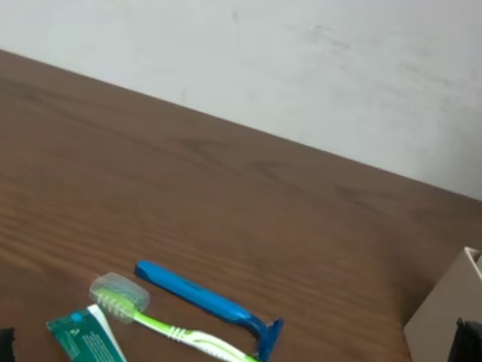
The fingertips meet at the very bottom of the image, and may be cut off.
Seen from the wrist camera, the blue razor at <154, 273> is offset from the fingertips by 5 cm to the left.
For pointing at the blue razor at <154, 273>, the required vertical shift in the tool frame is down.
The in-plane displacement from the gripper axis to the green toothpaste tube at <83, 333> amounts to 8 cm to the left and 12 cm down.
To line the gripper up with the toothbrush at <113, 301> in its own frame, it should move 7 cm to the left and 12 cm down.
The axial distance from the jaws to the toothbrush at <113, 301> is 16 cm.
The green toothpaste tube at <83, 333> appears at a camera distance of 27 cm.
